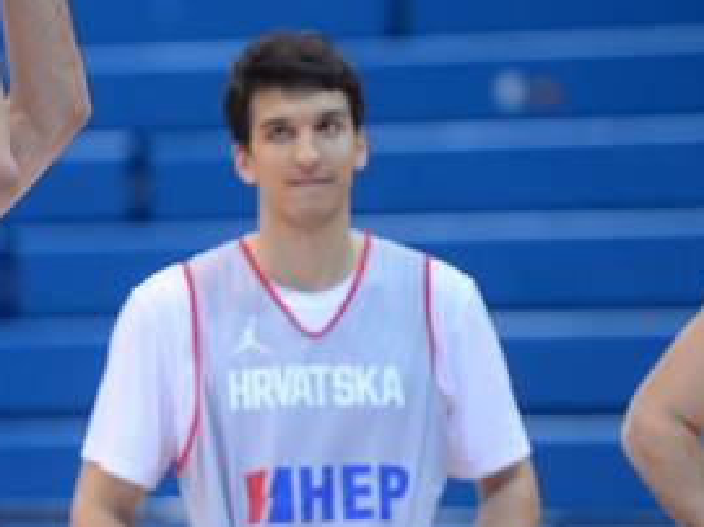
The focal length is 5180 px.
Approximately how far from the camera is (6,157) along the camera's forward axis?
288 inches

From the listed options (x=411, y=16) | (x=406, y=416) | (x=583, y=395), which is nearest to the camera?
(x=406, y=416)

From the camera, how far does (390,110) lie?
2122cm

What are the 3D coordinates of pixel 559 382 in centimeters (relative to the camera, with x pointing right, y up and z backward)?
(76, -43, -1884)

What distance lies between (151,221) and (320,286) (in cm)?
1195

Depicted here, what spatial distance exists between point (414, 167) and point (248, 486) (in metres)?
11.5

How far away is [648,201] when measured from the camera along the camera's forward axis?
20.0 metres

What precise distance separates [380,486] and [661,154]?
11.1m

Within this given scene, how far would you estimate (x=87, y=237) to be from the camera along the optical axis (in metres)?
20.9

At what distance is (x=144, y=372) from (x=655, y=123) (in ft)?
38.7

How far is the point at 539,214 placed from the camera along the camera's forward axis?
2030 cm

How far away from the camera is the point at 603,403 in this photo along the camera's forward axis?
18760mm

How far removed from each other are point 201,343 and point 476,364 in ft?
1.60

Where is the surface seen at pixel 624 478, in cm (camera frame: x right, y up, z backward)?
(96, -76, -1827)

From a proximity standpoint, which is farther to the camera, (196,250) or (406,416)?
(196,250)

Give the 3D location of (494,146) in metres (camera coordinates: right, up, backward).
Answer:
(0.56, 0.46, -20.42)

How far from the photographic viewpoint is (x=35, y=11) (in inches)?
322

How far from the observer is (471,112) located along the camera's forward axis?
69.1ft

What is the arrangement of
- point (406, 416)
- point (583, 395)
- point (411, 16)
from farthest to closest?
point (411, 16) → point (583, 395) → point (406, 416)

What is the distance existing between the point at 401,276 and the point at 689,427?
0.80 meters

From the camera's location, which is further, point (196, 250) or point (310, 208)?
point (196, 250)

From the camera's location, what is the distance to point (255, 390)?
8.90m

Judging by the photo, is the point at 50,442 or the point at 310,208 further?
the point at 50,442
